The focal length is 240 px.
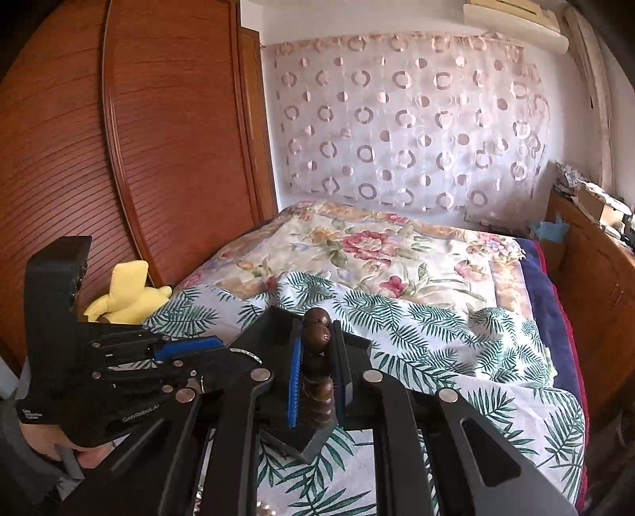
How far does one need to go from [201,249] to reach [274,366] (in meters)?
1.09

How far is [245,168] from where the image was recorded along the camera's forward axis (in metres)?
1.20

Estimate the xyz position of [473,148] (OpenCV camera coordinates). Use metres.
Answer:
(1.160, -0.883, 1.374)

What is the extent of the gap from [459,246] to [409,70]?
1.37 m

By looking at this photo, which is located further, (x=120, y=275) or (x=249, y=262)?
(x=249, y=262)

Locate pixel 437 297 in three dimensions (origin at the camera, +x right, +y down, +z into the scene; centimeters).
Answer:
(40.0, 9.8, 74.0)

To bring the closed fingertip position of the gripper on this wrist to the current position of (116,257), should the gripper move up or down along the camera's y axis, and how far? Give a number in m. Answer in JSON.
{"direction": "up", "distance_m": 0.073}

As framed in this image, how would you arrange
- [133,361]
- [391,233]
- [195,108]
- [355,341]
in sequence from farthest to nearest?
1. [391,233]
2. [195,108]
3. [355,341]
4. [133,361]

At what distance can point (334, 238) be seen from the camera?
112.7 centimetres

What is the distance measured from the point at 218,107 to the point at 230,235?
0.66m

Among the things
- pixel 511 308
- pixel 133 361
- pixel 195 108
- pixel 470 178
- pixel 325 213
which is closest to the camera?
pixel 133 361

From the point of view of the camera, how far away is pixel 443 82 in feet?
3.94

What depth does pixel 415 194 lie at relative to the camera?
70.63 inches

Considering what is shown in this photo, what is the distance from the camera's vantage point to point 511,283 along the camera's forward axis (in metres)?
0.74

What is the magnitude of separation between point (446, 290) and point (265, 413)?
0.84 m

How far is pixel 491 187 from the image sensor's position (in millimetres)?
1444

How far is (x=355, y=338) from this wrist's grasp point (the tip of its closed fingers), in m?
0.11

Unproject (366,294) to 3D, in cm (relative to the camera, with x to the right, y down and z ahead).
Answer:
(15.9, 8.6, 77.7)

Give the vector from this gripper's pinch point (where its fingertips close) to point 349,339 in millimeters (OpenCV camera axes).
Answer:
(31, 34, 103)

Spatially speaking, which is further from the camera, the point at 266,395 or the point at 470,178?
the point at 470,178

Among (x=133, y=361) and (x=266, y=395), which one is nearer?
(x=266, y=395)

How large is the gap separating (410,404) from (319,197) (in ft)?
7.31

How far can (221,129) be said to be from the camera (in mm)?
966

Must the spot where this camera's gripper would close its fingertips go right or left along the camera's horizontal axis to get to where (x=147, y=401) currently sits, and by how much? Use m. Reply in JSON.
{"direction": "left", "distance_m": 0.100}

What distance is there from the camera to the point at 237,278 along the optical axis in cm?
82.7

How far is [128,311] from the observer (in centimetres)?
51.4

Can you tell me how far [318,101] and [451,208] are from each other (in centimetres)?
138.7
